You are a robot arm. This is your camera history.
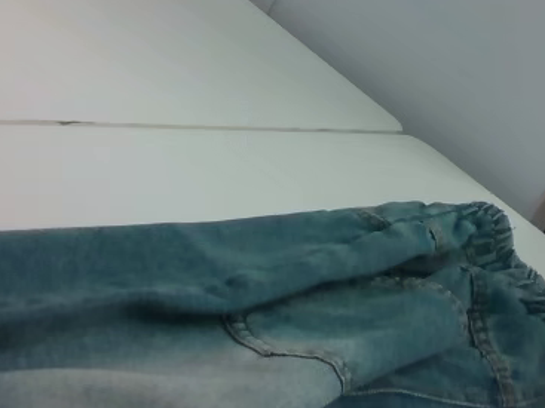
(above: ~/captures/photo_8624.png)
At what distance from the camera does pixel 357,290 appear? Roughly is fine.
19 inches

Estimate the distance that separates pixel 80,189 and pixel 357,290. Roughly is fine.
6 inches

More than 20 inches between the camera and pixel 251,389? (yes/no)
No

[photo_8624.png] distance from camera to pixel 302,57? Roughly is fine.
38 inches

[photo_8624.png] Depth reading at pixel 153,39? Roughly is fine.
30 inches

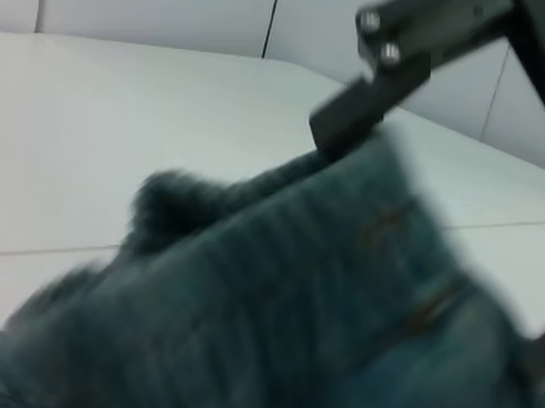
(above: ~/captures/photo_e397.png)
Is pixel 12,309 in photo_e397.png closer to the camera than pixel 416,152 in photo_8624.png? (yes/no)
Yes

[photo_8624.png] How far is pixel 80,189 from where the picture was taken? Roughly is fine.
19 inches

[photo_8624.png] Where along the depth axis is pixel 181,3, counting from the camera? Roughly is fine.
35 inches

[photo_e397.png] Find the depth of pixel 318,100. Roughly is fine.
43 inches

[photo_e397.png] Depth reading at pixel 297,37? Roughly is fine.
51 inches

